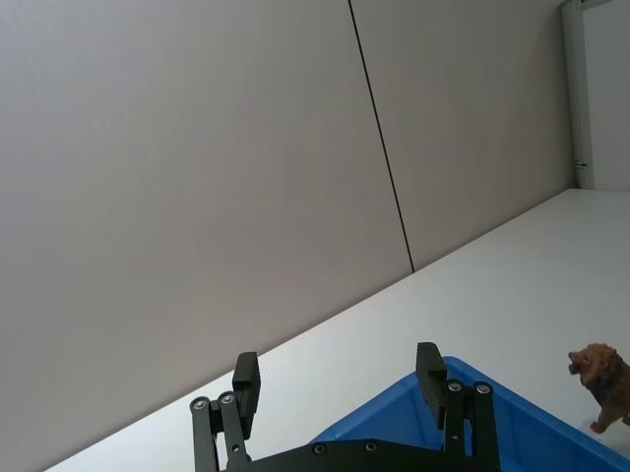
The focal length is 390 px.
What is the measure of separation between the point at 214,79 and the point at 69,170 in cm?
19.3

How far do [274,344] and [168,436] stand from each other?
172 millimetres

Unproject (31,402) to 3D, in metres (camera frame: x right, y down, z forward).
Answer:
(-0.306, 0.185, 0.413)

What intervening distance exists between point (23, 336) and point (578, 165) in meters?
0.92

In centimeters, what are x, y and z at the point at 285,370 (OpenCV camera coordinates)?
(-3.9, 17.9, 49.5)

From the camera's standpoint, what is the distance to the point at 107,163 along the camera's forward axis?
426 mm

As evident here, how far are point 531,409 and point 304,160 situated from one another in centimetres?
38.2

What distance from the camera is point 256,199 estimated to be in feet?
1.66

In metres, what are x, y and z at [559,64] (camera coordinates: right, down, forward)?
(0.448, -0.306, 0.708)

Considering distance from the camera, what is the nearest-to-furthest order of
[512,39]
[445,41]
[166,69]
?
[166,69], [445,41], [512,39]

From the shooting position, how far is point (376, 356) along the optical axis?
47.7cm

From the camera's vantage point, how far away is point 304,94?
1.713ft

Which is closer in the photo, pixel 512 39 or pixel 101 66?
pixel 101 66

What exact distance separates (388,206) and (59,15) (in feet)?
1.53

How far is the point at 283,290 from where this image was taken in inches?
21.39

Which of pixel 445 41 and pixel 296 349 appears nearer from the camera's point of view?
pixel 296 349

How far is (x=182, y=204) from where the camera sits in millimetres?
462

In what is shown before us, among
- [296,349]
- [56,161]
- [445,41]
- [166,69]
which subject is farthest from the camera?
[445,41]

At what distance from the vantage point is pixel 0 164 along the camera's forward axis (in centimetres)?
38.4

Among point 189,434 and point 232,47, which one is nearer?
point 189,434

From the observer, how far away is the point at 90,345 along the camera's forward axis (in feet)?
1.42

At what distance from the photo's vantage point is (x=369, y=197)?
0.59 metres

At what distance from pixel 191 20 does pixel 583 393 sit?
1.848 ft
